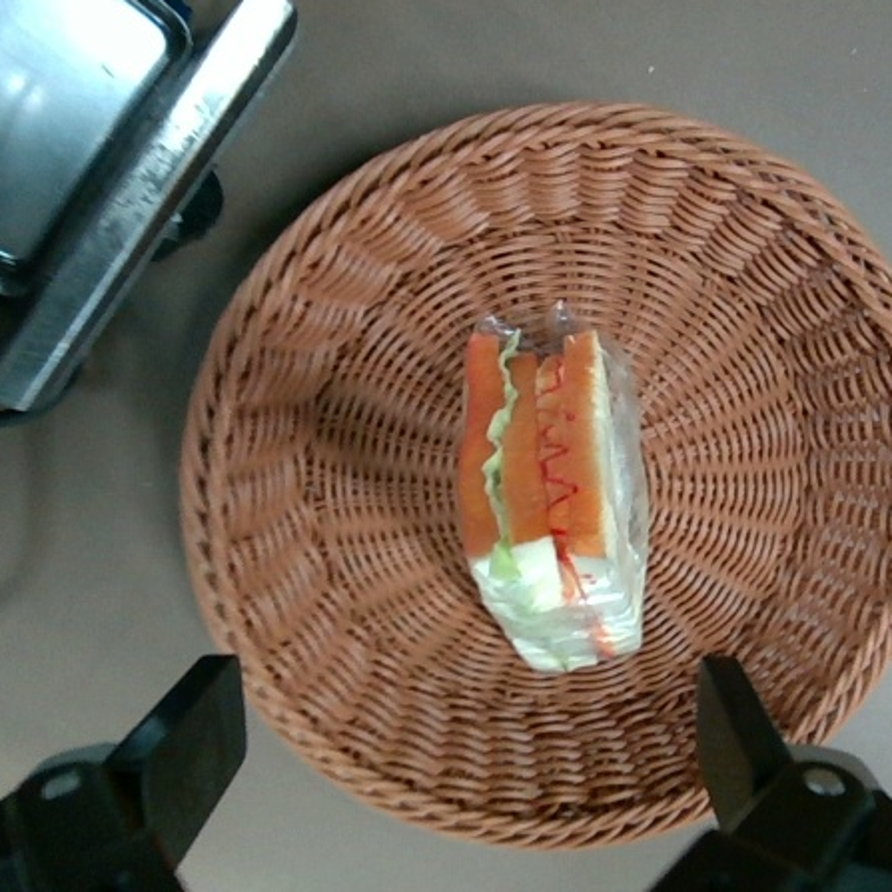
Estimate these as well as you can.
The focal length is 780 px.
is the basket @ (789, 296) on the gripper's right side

yes

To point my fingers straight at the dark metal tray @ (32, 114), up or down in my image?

up

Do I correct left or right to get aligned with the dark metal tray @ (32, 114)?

left

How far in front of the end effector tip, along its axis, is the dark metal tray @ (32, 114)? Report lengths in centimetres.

10.9

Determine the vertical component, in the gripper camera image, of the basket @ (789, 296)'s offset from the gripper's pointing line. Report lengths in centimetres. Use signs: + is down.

-7.8

